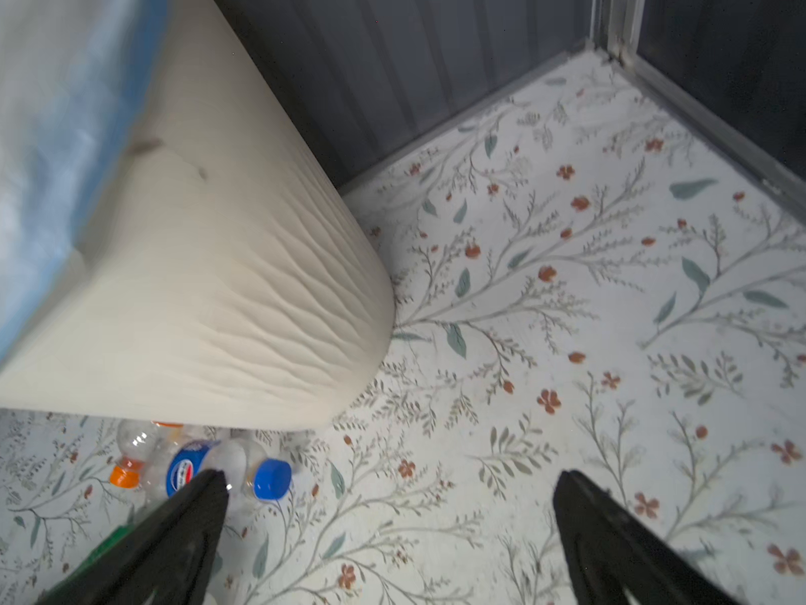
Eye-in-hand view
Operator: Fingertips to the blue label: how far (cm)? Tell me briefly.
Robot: Around 30.3 centimetres to the blue label.
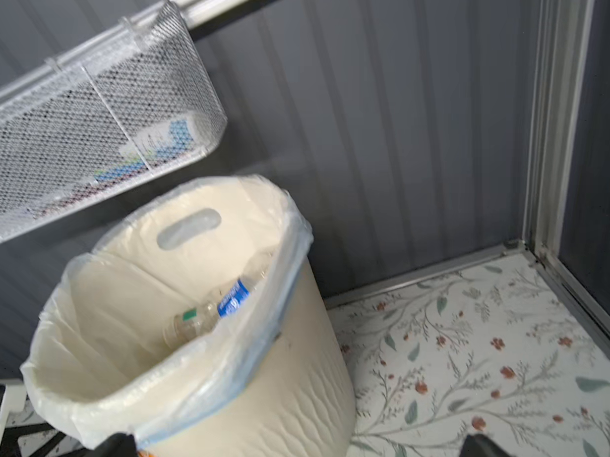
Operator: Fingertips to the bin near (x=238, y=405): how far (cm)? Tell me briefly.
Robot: Around 17.5 centimetres to the bin.
